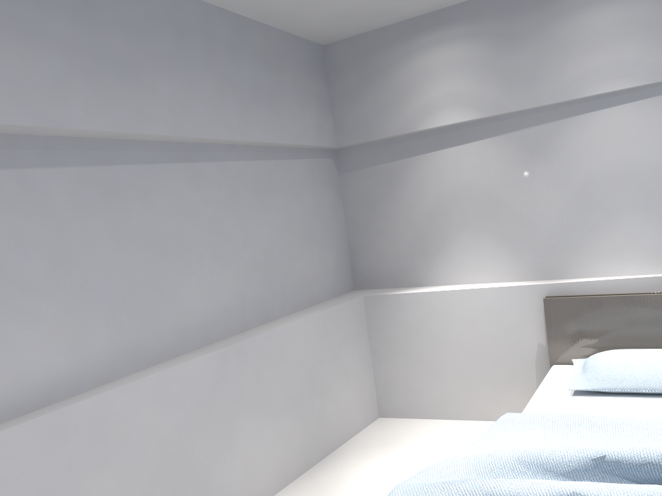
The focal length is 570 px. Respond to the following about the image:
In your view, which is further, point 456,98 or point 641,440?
point 456,98

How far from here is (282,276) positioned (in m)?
3.70

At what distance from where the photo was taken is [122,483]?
2.44 m

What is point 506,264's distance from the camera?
12.6 ft

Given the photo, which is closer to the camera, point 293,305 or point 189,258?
point 189,258

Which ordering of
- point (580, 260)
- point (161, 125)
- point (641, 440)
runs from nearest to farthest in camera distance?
point (641, 440) < point (161, 125) < point (580, 260)

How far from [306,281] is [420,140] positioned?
127 centimetres

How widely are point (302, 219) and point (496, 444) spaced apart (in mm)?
2042

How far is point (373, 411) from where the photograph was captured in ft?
13.5

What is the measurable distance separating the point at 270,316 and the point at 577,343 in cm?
186

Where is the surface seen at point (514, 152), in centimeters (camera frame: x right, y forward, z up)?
(119, 372, 62)

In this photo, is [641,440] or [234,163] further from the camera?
[234,163]

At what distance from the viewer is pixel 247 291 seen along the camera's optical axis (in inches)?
134

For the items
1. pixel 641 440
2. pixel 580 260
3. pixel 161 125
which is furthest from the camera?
pixel 580 260

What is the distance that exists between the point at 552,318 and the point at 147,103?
261 centimetres

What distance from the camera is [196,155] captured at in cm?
314

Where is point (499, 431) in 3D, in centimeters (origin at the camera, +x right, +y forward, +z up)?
(74, 252, -81)

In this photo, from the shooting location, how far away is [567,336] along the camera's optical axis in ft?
11.4

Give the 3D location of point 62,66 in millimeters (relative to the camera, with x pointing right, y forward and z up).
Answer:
(-1090, 2327, 739)

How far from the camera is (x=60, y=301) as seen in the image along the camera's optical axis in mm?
2394

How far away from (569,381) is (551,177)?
1.27 metres

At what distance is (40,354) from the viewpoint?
2.30 metres

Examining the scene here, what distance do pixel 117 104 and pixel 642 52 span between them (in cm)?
284
